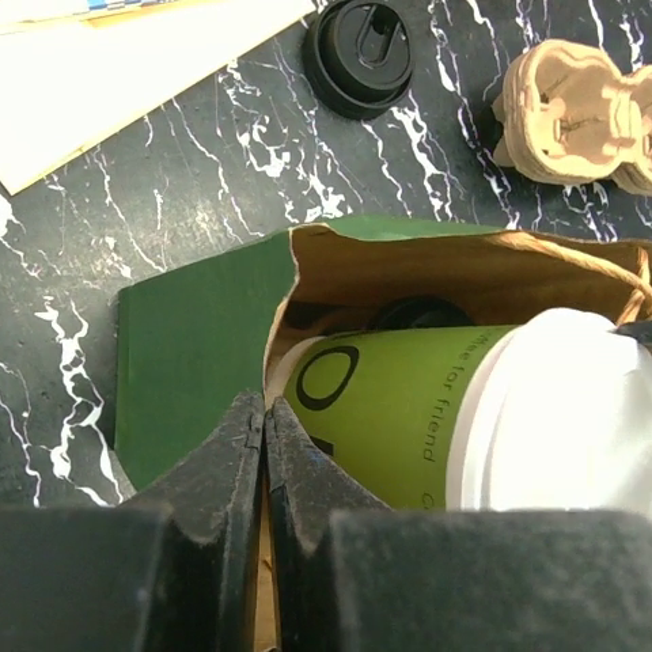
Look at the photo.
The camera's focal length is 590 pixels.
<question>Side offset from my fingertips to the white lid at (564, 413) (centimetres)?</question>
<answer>Right: 7.6 centimeters.</answer>
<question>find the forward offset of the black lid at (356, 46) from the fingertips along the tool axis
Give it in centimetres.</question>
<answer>35.5 centimeters.</answer>
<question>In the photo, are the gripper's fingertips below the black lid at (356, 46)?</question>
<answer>Yes.</answer>
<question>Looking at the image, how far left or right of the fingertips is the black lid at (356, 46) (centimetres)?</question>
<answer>Right: 6.4 centimeters.</answer>
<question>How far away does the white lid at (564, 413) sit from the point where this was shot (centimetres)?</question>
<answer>14.8 centimeters.</answer>
